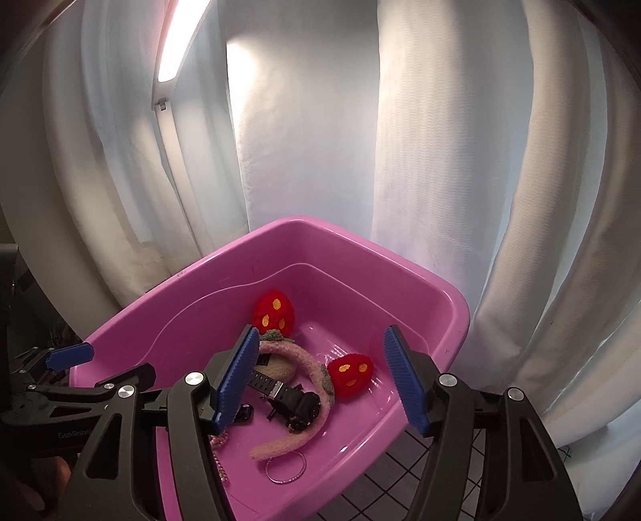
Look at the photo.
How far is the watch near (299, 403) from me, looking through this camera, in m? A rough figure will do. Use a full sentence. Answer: In camera coordinates, the watch near (299, 403) has a depth of 0.25 m.
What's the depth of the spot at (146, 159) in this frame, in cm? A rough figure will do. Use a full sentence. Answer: The spot at (146, 159) sits 34 cm from the camera.
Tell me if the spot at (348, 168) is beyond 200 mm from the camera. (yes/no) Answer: Yes
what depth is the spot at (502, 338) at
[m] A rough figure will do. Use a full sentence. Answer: In camera coordinates, the spot at (502, 338) has a depth of 0.17 m.
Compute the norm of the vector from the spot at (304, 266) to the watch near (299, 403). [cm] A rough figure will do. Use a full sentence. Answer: In the real scene, the spot at (304, 266) and the watch near (299, 403) are separated by 18 cm, point to point.
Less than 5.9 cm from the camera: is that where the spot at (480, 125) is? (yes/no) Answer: No
